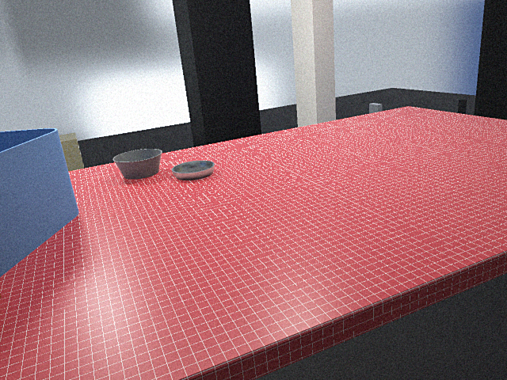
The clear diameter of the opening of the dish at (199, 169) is 7.8 cm.
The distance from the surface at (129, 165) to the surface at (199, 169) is 13.4 cm.
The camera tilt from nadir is 70°.
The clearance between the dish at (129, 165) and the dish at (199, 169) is 3.6 cm.
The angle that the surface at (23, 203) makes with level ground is 90°.
